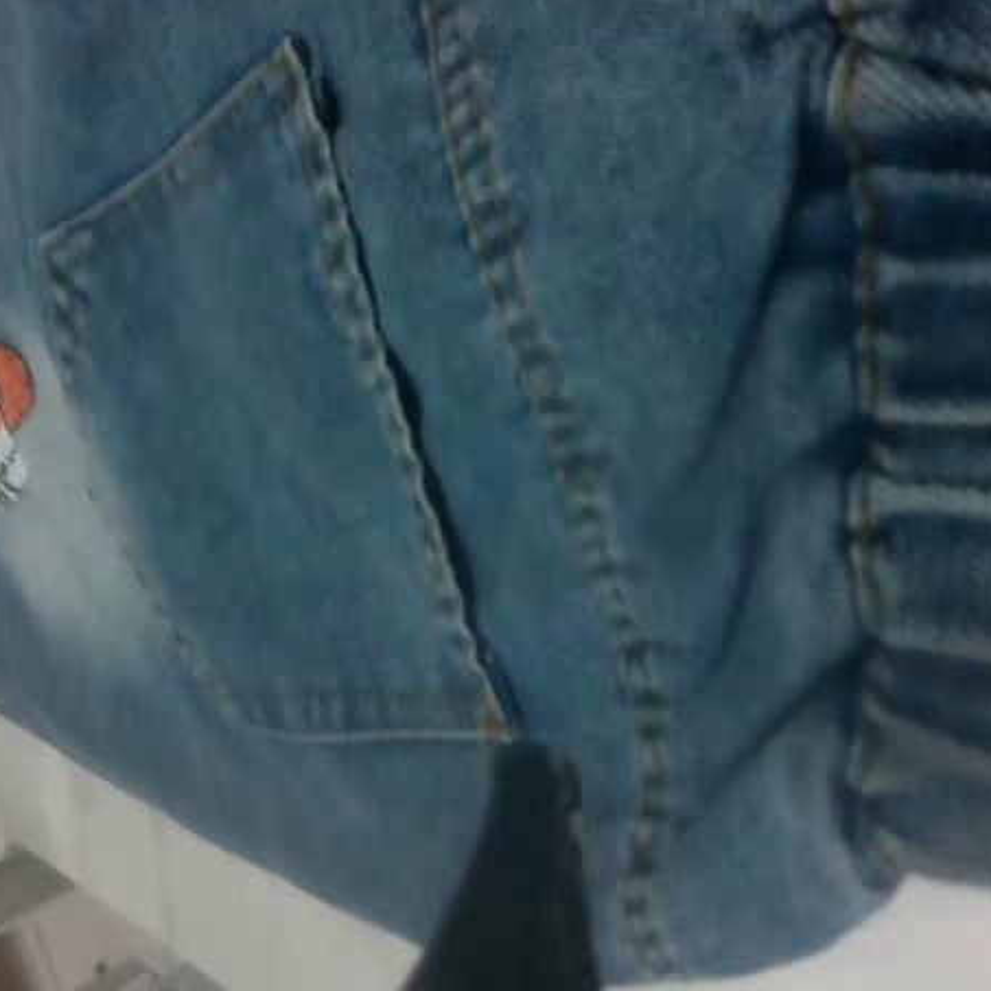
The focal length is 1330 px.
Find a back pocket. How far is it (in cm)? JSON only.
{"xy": [215, 340], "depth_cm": 25.8}
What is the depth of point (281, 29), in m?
0.208
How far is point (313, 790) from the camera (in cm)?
28.5
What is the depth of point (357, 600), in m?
0.248
